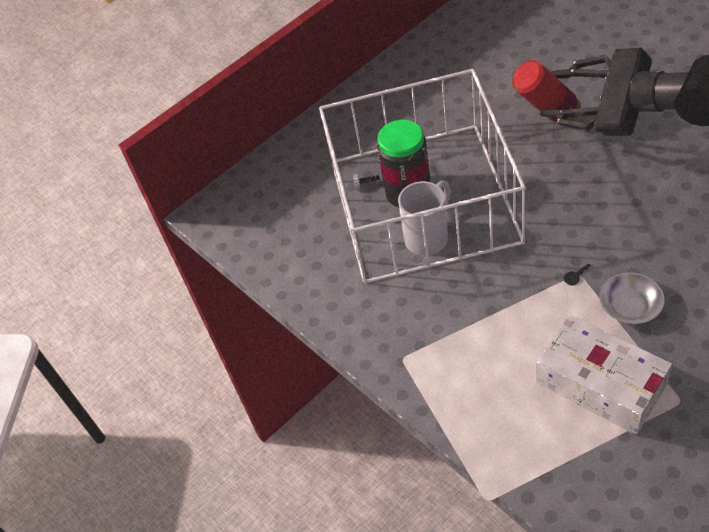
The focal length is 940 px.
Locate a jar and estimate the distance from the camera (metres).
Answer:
[543,89], 1.561 metres

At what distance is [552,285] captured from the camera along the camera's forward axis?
1.474 meters

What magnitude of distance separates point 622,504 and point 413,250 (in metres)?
0.520

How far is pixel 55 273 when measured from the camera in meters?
2.790

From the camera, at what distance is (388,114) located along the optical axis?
175.3cm

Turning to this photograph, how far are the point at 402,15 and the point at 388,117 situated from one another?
0.784 ft

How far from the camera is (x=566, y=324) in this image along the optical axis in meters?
1.359

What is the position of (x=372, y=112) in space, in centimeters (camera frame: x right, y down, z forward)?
(3.4, -28.8, 176.3)

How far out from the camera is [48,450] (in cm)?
242.9

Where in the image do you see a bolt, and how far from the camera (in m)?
(363, 180), 1.638 m

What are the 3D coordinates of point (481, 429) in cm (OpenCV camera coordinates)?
(18.1, 23.3, 134.3)

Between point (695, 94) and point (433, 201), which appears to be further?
point (433, 201)

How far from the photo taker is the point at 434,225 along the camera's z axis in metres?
1.489

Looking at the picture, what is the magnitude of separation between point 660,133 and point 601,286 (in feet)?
1.138

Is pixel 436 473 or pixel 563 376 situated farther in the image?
pixel 436 473

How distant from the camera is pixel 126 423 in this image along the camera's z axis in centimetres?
244.6

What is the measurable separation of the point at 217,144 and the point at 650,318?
792 mm

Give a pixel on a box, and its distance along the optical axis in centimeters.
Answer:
(603,373), 130.3 centimeters

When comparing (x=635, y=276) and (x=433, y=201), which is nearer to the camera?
(x=635, y=276)

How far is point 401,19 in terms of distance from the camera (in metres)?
1.851
